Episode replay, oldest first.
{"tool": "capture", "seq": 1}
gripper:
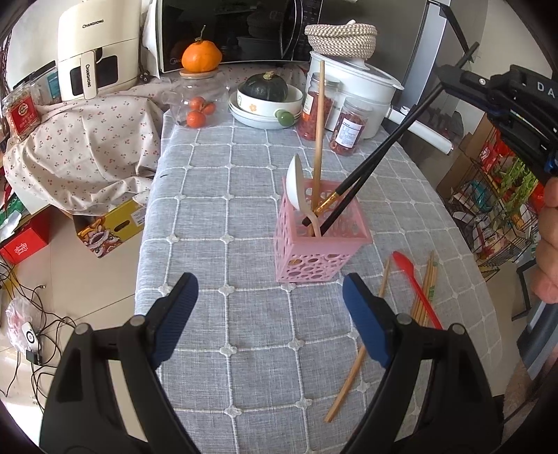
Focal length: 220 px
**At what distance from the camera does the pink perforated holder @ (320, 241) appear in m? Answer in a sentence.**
Seen from the camera, the pink perforated holder @ (320, 241) lies at a depth of 0.170 m.

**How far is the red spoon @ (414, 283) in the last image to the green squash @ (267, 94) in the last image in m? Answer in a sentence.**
The direct distance between the red spoon @ (414, 283) in the last image and the green squash @ (267, 94) in the last image works out to 0.433 m.

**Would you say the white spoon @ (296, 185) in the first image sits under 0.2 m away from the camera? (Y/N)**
Y

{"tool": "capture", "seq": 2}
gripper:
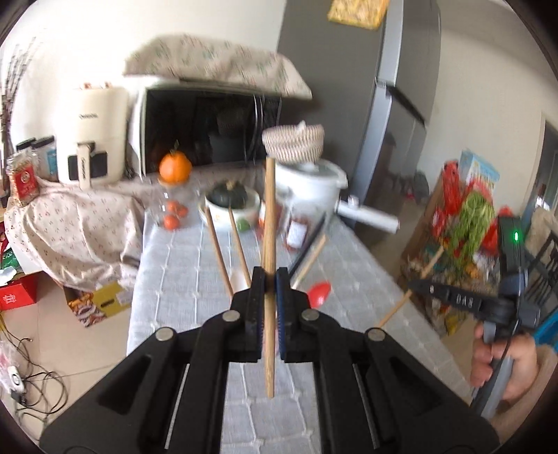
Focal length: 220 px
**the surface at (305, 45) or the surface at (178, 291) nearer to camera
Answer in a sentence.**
The nearer to the camera, of the surface at (305, 45) and the surface at (178, 291), is the surface at (178, 291).

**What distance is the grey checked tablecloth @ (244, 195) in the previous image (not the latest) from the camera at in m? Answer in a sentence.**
The range from the camera to the grey checked tablecloth @ (244, 195) in the previous image (not the latest) is 0.315 m.

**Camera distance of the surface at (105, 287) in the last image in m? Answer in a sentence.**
Seen from the camera, the surface at (105, 287) in the last image lies at a depth of 0.493 m.

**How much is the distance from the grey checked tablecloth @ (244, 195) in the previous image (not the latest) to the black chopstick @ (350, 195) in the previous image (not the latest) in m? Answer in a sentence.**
The Euclidean distance from the grey checked tablecloth @ (244, 195) in the previous image (not the latest) to the black chopstick @ (350, 195) in the previous image (not the latest) measures 0.165 m.

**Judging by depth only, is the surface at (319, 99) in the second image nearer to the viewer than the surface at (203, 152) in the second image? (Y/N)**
N

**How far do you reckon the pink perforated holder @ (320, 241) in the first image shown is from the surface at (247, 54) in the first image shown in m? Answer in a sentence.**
The segment joining the pink perforated holder @ (320, 241) in the first image shown and the surface at (247, 54) in the first image shown has a length of 0.531 m.

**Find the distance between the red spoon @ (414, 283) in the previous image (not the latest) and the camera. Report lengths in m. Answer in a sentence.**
The z-distance from the camera to the red spoon @ (414, 283) in the previous image (not the latest) is 0.251 m.

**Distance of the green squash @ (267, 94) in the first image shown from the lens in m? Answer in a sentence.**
Looking through the camera, the green squash @ (267, 94) in the first image shown is about 0.390 m away.

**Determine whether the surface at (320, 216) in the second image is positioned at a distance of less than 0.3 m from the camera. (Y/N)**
N

